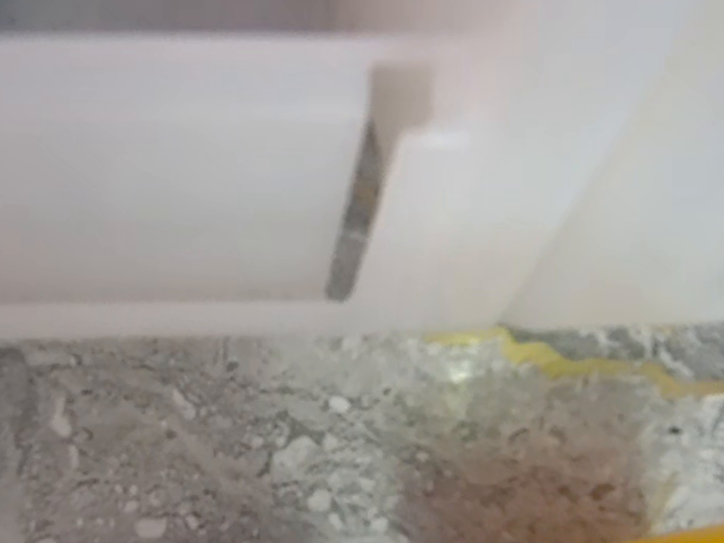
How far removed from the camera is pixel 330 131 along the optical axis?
0.052 m

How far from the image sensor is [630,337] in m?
0.107

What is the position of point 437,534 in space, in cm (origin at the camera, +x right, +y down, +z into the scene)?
(1.1, 3.6, 10.2)

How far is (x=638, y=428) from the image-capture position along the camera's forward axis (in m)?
0.108

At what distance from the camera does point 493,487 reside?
0.340ft

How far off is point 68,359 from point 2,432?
13 mm

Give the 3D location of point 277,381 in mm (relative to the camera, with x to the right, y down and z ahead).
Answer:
(-12, 14, 96)

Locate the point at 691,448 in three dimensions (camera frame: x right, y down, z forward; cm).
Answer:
(4.7, 2.5, 11.0)

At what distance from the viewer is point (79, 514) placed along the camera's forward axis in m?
0.090

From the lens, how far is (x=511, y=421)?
104 millimetres

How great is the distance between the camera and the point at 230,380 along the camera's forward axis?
0.308 feet

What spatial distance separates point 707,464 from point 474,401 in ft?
0.120

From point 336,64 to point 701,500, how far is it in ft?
0.301

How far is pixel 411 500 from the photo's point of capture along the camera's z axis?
0.331 feet

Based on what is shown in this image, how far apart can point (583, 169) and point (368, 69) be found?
16mm

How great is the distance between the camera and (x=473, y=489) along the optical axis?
0.338ft
